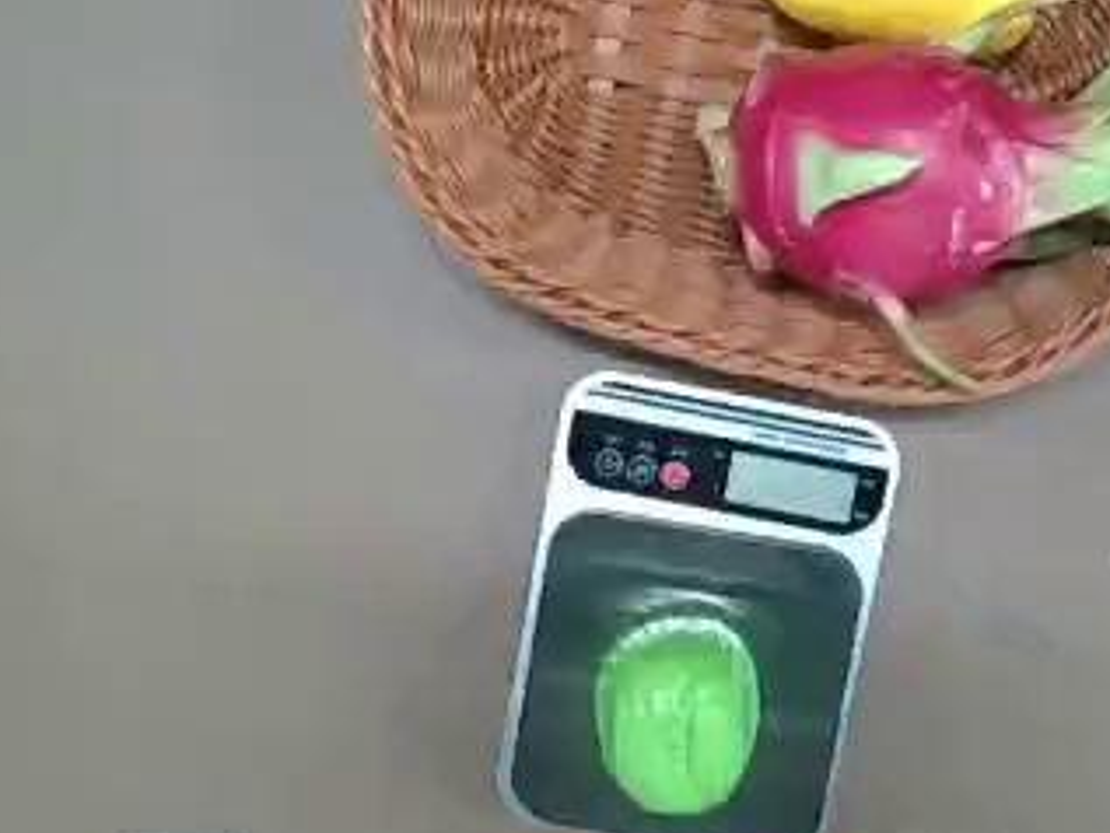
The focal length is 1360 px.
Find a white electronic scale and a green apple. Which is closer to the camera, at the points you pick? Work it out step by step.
White electronic scale: at (691, 617), depth ≈ 59.1 cm
Green apple: at (684, 719), depth ≈ 51.7 cm
Depths: 51.7 < 59.1
Closer to the camera: green apple
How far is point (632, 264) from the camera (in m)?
0.58
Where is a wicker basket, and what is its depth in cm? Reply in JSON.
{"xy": [467, 127], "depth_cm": 57.4}
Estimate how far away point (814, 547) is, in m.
0.59
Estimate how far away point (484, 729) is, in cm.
62.4
